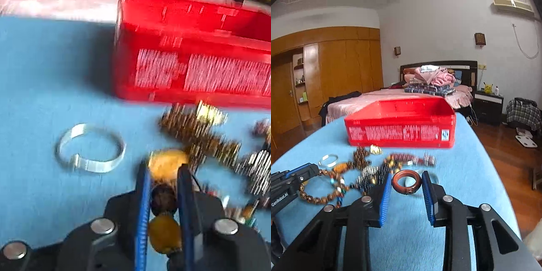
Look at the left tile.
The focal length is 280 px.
What's the z-distance of the scattered jewelry located at (263, 171) from the camera (cm)? A rough figure will do.
18

What's the z-distance of pixel (48, 129) from the camera (cm)? A rough figure will do.
21

What's the z-distance of pixel (42, 95) from the camera (cm)? A rough figure will do.
25

What's the z-distance of pixel (140, 233) from the camera (cm)? A rough figure will do.
8

